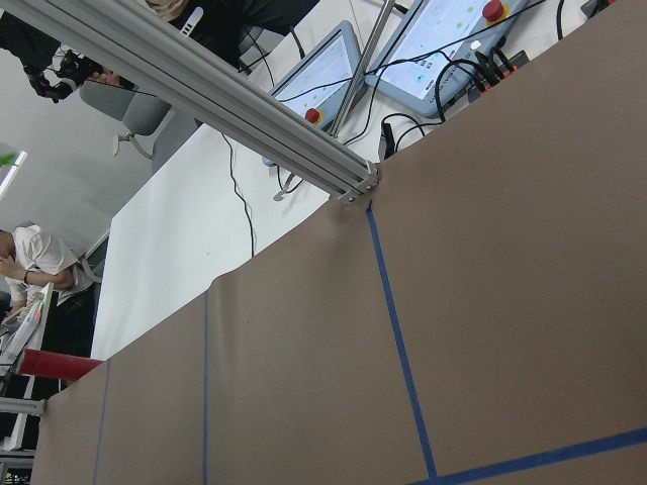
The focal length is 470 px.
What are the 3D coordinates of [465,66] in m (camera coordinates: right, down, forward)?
(0.212, -0.261, 0.697)

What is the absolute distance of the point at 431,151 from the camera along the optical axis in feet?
1.98

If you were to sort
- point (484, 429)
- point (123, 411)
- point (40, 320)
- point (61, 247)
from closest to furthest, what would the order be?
point (484, 429), point (123, 411), point (40, 320), point (61, 247)

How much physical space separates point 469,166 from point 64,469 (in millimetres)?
1132

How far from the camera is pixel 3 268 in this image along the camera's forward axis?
7.501ft

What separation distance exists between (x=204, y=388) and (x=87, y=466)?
0.45 m

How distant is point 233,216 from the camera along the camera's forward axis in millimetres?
1125

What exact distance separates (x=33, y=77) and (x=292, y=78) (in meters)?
0.59

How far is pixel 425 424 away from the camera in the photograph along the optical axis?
48.8 centimetres

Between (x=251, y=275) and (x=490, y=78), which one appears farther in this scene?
(x=251, y=275)

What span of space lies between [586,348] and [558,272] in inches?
2.91

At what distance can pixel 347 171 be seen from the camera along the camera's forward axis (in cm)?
61.8

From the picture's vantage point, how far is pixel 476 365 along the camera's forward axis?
47.0 cm

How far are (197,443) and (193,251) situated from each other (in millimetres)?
560

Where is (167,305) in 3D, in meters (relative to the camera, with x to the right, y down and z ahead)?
(-0.407, 0.169, 1.212)

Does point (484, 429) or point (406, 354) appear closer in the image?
point (484, 429)

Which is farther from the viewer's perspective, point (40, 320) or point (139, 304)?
point (40, 320)

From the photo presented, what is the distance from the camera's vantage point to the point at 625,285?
15.76 inches

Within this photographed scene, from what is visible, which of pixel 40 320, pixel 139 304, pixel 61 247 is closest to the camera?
pixel 139 304

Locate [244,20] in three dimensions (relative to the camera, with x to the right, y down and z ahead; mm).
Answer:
(-256, -707, 1497)

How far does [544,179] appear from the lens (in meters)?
0.48

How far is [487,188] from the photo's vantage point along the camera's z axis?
52.6 cm

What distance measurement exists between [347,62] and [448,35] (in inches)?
9.50
